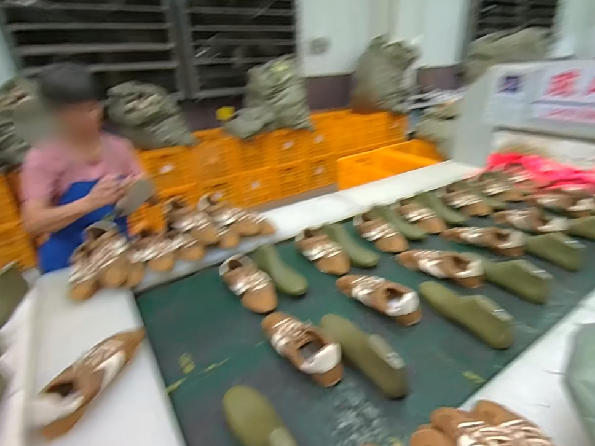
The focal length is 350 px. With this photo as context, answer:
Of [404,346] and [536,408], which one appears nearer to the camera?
[536,408]

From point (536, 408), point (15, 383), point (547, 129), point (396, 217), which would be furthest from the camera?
point (547, 129)

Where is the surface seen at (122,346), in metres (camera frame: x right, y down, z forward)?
(-0.398, 0.279, 0.783)

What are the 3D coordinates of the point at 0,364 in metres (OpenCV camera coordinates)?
(-0.666, 0.318, 0.776)

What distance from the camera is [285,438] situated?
0.595 meters

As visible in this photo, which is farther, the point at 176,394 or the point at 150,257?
the point at 150,257

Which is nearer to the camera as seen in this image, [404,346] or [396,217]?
[404,346]

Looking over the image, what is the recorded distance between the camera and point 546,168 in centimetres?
185.4

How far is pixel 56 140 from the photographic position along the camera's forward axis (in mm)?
1284

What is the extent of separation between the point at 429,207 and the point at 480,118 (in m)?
0.768

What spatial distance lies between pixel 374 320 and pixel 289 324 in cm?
24.9

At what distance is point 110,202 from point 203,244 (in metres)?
0.337

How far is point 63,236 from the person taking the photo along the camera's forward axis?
3.778 ft

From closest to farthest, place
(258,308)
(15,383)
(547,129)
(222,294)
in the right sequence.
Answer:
(15,383)
(258,308)
(222,294)
(547,129)

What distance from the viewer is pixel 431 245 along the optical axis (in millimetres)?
1350

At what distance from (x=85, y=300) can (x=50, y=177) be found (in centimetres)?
63.5

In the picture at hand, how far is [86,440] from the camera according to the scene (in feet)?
2.162

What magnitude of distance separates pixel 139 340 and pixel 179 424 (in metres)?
0.243

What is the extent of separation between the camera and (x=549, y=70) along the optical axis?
178.1 centimetres

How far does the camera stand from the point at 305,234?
4.310 feet

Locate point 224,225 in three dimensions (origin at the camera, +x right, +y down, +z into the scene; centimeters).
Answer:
(-28.1, 0.8, 133.0)

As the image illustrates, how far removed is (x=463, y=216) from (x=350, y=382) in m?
1.063

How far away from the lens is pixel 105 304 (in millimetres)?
982
